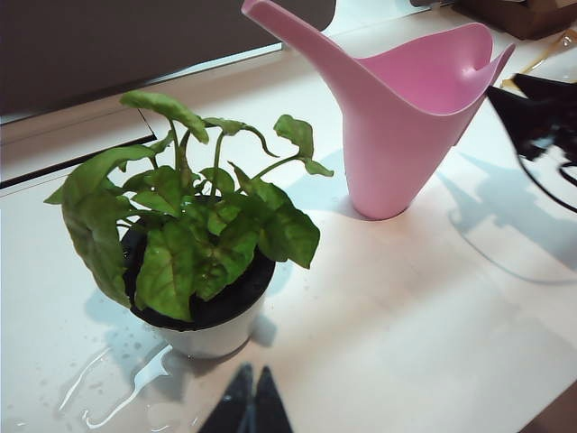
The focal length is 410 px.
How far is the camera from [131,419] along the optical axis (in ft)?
1.253

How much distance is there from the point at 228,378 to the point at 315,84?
537 mm

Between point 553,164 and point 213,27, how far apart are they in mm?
592

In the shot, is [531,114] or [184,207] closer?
[184,207]

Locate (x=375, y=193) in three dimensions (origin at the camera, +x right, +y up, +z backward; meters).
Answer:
(0.098, 0.030, -0.505)

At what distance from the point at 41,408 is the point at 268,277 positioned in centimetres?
25.5

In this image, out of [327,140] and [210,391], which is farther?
[327,140]

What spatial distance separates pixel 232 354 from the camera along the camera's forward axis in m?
0.425

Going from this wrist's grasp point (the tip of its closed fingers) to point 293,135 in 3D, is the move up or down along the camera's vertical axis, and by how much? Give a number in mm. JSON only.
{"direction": "up", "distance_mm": 98}

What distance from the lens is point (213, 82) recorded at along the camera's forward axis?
732 mm

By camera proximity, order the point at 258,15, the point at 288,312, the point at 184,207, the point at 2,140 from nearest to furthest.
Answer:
the point at 184,207 → the point at 258,15 → the point at 288,312 → the point at 2,140

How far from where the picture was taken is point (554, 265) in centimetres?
52.0

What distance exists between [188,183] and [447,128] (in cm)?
26.6

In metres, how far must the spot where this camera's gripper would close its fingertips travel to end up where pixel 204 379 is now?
0.347

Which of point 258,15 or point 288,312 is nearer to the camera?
point 258,15

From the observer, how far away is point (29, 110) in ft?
2.080

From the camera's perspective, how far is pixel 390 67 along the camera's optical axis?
46.6 centimetres

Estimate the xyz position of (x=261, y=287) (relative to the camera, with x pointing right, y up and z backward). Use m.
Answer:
(-0.029, -0.057, -0.333)

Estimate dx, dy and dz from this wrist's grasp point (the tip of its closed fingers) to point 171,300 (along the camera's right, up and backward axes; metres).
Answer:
(-0.060, -0.009, -0.134)

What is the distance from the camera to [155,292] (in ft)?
0.769

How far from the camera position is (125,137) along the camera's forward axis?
627mm

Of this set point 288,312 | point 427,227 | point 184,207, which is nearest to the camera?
point 184,207

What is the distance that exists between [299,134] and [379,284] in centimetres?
25.1

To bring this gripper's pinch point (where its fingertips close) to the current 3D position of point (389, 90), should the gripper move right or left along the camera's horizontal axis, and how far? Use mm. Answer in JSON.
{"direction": "right", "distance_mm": 93}

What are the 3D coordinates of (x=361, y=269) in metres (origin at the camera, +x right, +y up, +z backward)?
(0.079, -0.063, -0.500)

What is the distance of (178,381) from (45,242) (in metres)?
0.248

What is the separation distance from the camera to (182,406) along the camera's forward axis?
1.284 ft
